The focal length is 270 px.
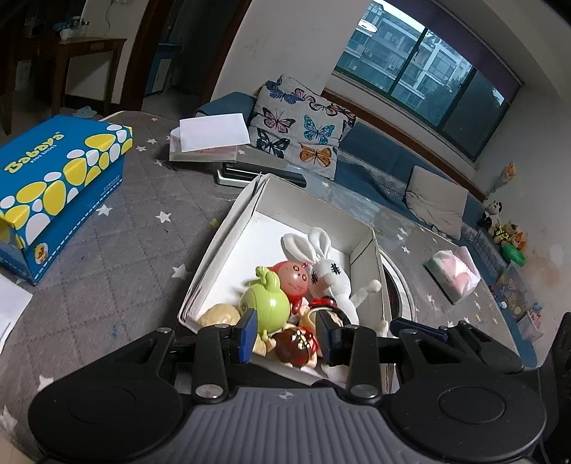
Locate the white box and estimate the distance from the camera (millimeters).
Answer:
[228,228], 277 millimeters

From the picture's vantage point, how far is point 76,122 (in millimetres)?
255

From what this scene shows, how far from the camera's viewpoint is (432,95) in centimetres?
224.1

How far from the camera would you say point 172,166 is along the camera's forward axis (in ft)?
1.429

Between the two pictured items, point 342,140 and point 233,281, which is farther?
point 342,140

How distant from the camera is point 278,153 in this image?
152.9cm

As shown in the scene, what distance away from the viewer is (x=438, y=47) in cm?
186.1

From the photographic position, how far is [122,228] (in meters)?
0.296

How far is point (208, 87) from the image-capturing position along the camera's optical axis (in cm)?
178.1

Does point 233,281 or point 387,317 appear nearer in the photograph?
point 387,317

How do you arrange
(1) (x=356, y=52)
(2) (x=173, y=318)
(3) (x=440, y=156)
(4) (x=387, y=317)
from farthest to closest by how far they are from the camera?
(3) (x=440, y=156) > (1) (x=356, y=52) > (4) (x=387, y=317) > (2) (x=173, y=318)

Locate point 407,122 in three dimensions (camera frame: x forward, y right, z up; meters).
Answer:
(2.272, 1.224, 1.317)

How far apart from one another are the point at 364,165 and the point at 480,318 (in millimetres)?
1648

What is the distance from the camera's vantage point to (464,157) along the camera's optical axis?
8.072ft

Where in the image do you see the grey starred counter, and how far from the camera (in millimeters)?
(117, 257), 265 millimeters

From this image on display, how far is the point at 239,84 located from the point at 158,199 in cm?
186.3

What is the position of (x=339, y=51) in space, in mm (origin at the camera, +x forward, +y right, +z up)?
(1568, 398, 1517)

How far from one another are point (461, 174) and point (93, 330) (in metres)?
3.244

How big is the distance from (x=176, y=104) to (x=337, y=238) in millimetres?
3027
